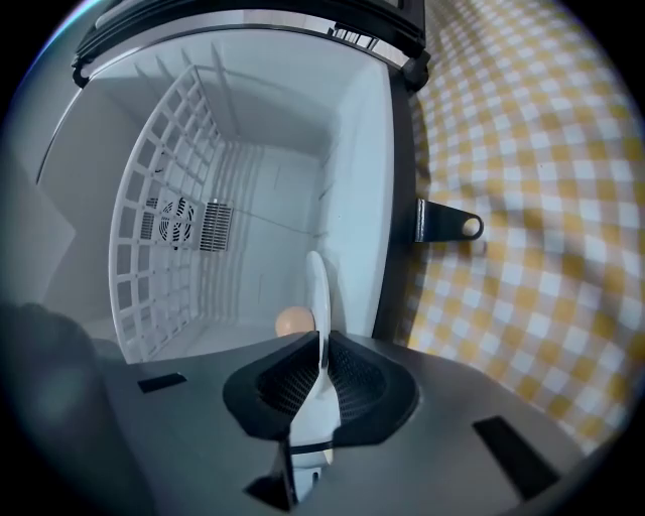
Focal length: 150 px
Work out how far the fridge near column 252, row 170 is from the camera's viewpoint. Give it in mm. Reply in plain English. Depth: 249 mm.
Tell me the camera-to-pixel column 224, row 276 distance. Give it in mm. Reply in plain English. Looks like 250 mm.
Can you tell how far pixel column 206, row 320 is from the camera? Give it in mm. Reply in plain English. It's roughly 231 mm from the lens.
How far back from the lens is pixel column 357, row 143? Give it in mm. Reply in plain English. Around 125 mm.
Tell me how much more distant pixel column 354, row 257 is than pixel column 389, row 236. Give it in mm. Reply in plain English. Estimated 22 mm.
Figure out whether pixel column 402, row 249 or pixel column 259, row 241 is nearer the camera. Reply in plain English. Pixel column 402, row 249 is nearer.
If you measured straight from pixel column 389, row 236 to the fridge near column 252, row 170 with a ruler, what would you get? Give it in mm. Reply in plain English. Looks like 280 mm.
